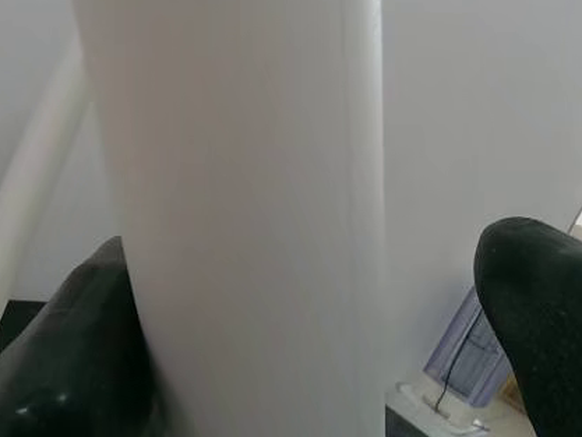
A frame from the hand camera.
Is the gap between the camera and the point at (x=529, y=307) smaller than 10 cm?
Yep
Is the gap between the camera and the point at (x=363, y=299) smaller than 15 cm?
Yep
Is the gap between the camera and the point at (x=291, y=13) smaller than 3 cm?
Nope
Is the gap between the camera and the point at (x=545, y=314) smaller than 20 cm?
Yep
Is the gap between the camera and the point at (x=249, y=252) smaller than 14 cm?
Yep
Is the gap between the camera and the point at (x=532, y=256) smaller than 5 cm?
Nope
